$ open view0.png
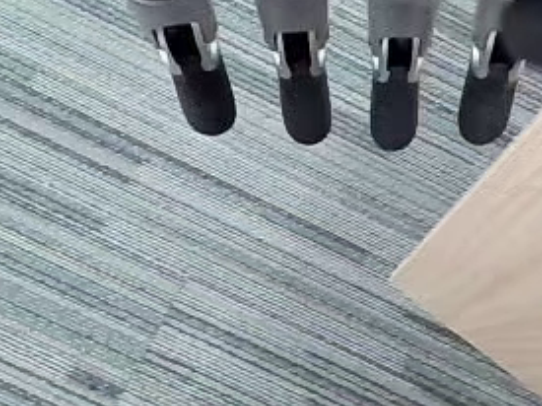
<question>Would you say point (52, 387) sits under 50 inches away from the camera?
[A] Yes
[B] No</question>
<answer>A</answer>
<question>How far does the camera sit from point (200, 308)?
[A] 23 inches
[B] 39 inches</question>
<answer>A</answer>
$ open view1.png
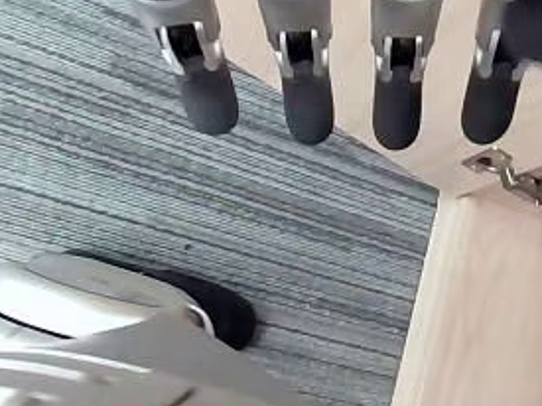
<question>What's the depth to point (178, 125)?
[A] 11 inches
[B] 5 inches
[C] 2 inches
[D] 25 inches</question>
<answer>D</answer>
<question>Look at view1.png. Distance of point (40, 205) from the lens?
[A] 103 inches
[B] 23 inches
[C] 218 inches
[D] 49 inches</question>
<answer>B</answer>
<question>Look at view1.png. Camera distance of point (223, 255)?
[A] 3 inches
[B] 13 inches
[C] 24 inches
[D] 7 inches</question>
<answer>C</answer>
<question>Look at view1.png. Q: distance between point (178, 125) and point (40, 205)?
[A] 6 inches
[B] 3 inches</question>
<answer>A</answer>
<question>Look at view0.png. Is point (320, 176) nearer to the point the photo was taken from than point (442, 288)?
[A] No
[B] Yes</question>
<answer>A</answer>
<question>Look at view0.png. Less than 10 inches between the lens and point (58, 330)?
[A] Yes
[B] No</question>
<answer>B</answer>
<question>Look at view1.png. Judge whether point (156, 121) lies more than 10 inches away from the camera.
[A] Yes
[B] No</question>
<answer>A</answer>
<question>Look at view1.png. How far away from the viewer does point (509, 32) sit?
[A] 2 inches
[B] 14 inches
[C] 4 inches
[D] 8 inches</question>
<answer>A</answer>
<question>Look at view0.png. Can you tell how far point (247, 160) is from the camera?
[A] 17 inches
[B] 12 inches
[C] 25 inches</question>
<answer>C</answer>
